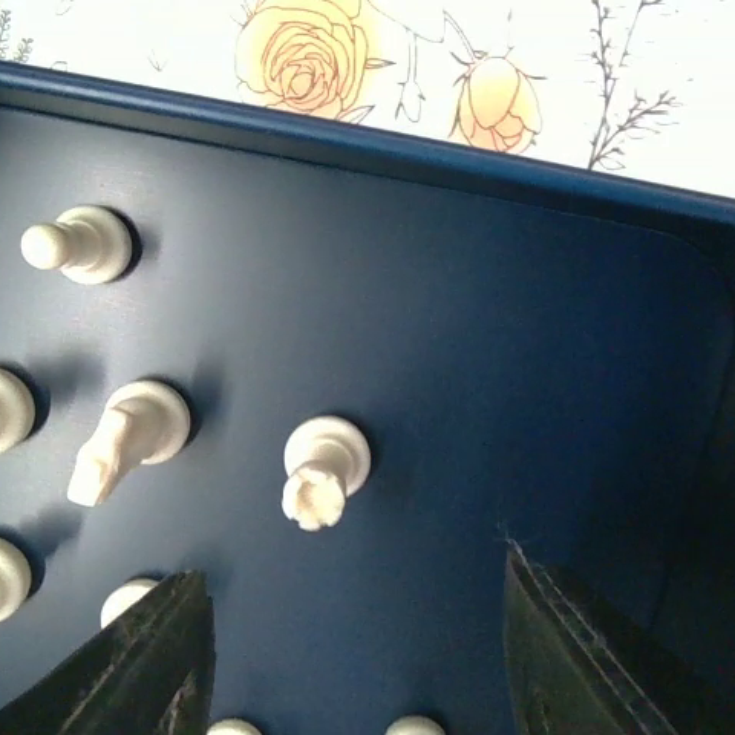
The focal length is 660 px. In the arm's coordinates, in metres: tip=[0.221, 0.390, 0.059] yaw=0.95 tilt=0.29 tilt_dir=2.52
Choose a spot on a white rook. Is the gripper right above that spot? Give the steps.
White rook: pixel (325, 467)
Going straight down, the gripper lands at: (375, 497)
Error right in the picture ≈ -0.009 m
Error up in the picture ≈ 0.012 m
Picture right, in the arm's axes = (cos(yaw), sin(yaw)) = (cos(0.95), sin(0.95)) = (0.582, 0.813)
Picture up, in the arm's axes = (-sin(yaw), cos(yaw)) = (-0.813, 0.582)
Move = error right * picture right + error up * picture up = -0.009 * (0.582, 0.813) + 0.012 * (-0.813, 0.582) = (-0.015, 0.000) m
Goal = tip + move = (0.221, 0.390) + (-0.015, 0.000) = (0.206, 0.390) m
Length of the move = sqrt((-0.015)^2 + 0.000^2) = 0.015 m
Lined up (within 0.02 m)? 0.015 < 0.02, so yes
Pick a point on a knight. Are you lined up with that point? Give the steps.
Knight: pixel (124, 437)
Going straight down, the gripper lands at: (375, 497)
Error right in the picture ≈ -0.046 m
Error up in the picture ≈ 0.019 m
Picture right, in the arm's axes = (cos(yaw), sin(yaw)) = (cos(0.95), sin(0.95)) = (0.582, 0.813)
Picture up, in the arm's axes = (-sin(yaw), cos(yaw)) = (-0.813, 0.582)
Move = error right * picture right + error up * picture up = -0.046 * (0.582, 0.813) + 0.019 * (-0.813, 0.582) = (-0.042, -0.026) m
Goal = tip + move = (0.221, 0.390) + (-0.042, -0.026) = (0.179, 0.364) m
Length of the move = sqrt((-0.042)^2 + (-0.026)^2) = 0.049 m
Lined up (within 0.02 m)? 0.049 >= 0.02, so no
